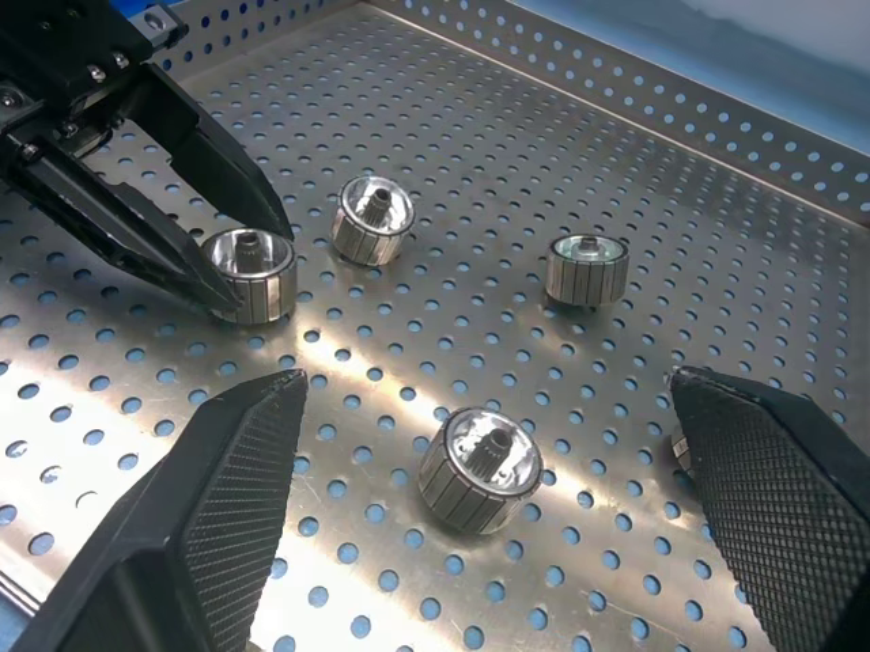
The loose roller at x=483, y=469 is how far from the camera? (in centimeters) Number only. 17
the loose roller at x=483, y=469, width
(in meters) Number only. 0.04
